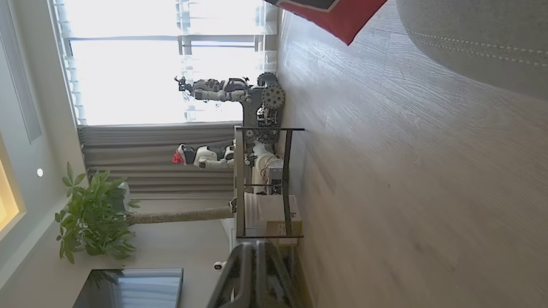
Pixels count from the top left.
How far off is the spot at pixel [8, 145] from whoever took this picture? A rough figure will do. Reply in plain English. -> Close to 3.1m.
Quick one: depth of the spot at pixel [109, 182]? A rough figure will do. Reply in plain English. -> Estimated at 3.7m.
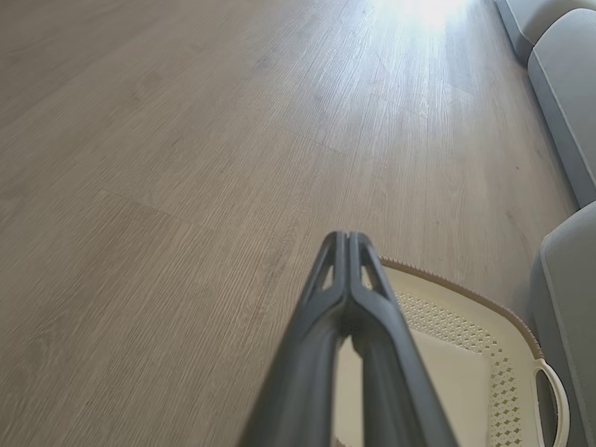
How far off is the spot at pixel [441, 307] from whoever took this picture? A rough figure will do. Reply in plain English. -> Close to 0.5m.
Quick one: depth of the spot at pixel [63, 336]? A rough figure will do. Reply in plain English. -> Estimated at 0.5m.
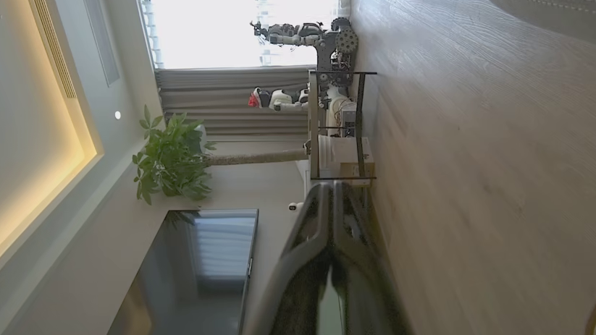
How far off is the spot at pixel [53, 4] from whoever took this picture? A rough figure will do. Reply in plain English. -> Close to 2.8m.
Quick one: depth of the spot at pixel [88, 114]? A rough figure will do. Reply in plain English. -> Estimated at 3.3m.
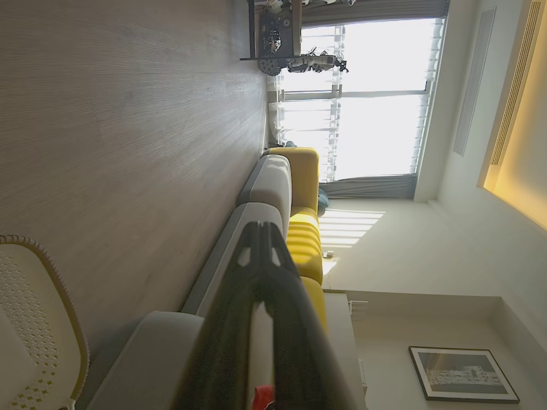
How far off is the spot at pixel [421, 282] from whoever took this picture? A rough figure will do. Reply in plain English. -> Close to 2.5m.
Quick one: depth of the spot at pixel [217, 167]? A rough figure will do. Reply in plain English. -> Estimated at 1.6m.
